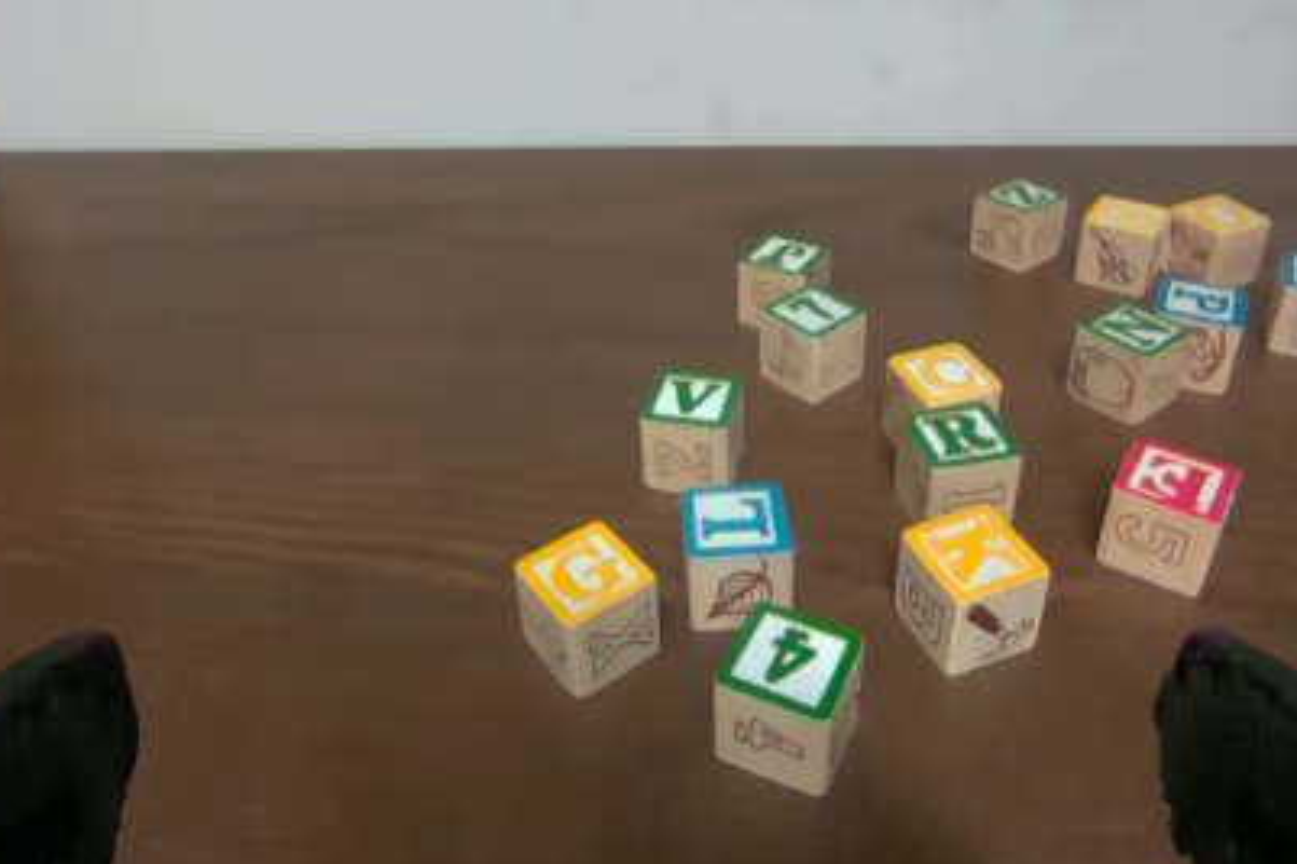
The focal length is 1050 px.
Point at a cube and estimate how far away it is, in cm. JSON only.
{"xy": [1169, 496], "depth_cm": 30.3}
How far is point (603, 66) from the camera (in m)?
0.605
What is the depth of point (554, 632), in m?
0.283
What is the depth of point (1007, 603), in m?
0.282
